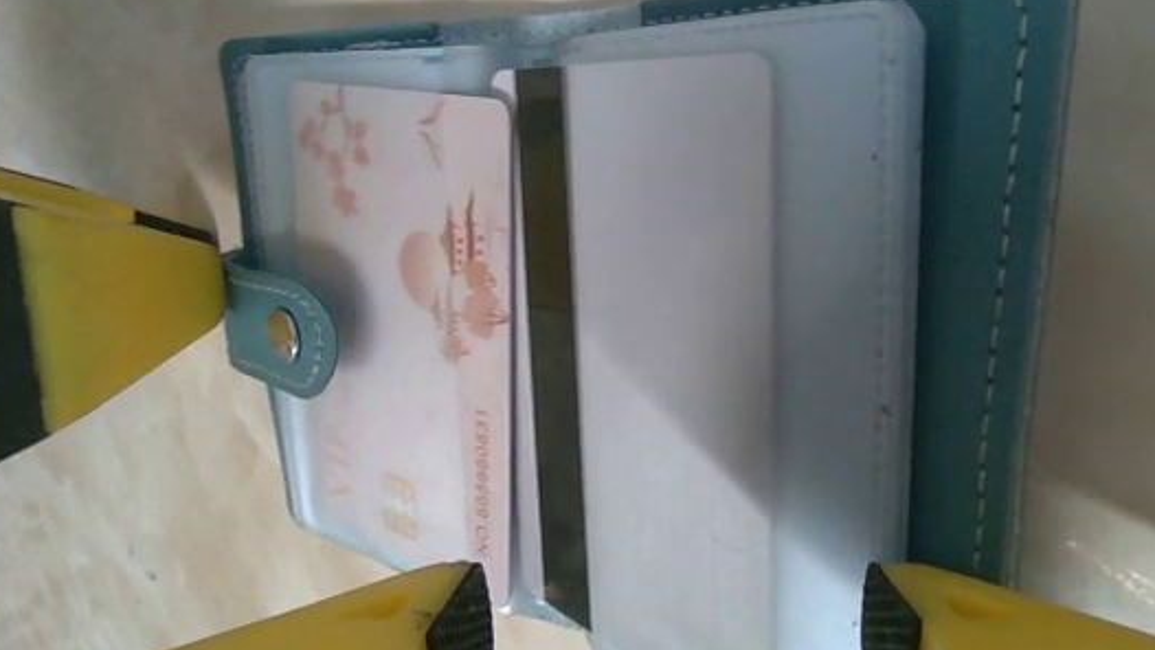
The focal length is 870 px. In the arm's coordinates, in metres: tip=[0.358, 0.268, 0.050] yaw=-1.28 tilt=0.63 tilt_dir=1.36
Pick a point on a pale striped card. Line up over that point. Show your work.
Pale striped card: pixel (662, 359)
Spot straight below the gripper: (751, 544)
Error right in the picture ≈ -0.015 m
Error up in the picture ≈ 0.021 m
Picture right, in the arm's axes = (cos(yaw), sin(yaw)) = (cos(-1.28), sin(-1.28)) = (0.287, -0.958)
Picture up, in the arm's axes = (-sin(yaw), cos(yaw)) = (0.958, 0.287)
Move = error right · picture right + error up · picture up = -0.015 · (0.287, -0.958) + 0.021 · (0.958, 0.287) = (0.016, 0.020) m
New position = tip + move = (0.358, 0.268) + (0.016, 0.020) = (0.374, 0.288) m
Length of the move = √(0.016² + 0.020²) = 0.026 m
Lined up before moving (within 0.02 m)? 0.026 ≥ 0.02, so no
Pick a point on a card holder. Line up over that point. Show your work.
Card holder: pixel (991, 271)
Spot straight below the gripper: (751, 544)
Error right in the picture ≈ 0.026 m
Error up in the picture ≈ 0.036 m
Picture right, in the arm's axes = (cos(yaw), sin(yaw)) = (cos(-1.28), sin(-1.28)) = (0.287, -0.958)
Picture up, in the arm's axes = (-sin(yaw), cos(yaw)) = (0.958, 0.287)
Move = error right · picture right + error up · picture up = 0.026 · (0.287, -0.958) + 0.036 · (0.958, 0.287) = (0.042, -0.015) m
New position = tip + move = (0.358, 0.268) + (0.042, -0.015) = (0.400, 0.253) m
Length of the move = √(0.042² + (-0.015)²) = 0.045 m
Lined up before moving (within 0.02 m)? 0.045 ≥ 0.02, so no
